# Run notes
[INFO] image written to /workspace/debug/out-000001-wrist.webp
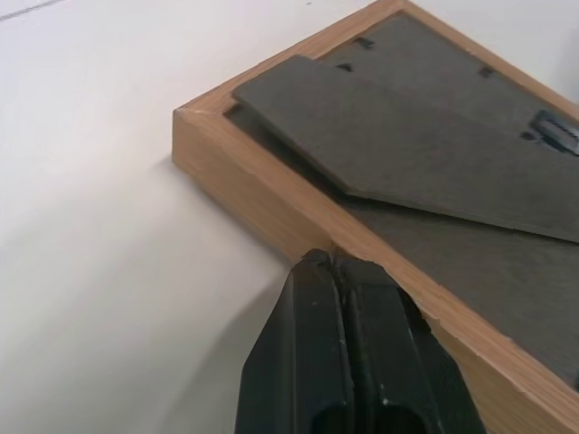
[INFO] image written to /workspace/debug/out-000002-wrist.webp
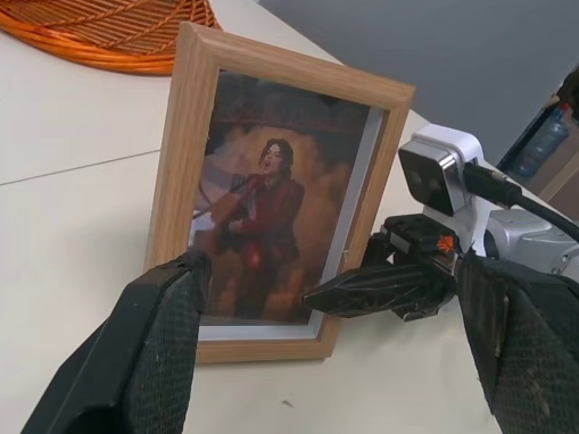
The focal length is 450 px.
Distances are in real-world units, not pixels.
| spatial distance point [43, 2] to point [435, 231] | 40 cm. |
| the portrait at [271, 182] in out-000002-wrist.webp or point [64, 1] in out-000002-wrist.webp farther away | Point [64, 1] in out-000002-wrist.webp. |
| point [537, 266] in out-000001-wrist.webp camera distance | 11 cm. |
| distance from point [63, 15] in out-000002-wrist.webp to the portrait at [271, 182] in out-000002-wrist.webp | 33 cm. |
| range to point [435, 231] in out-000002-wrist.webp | 26 cm. |
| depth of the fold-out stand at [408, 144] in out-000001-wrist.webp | 12 cm. |
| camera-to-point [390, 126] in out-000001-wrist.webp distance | 12 cm. |
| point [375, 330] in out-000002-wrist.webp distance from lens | 31 cm. |
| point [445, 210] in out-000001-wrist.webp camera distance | 11 cm. |
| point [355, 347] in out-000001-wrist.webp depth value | 6 cm. |
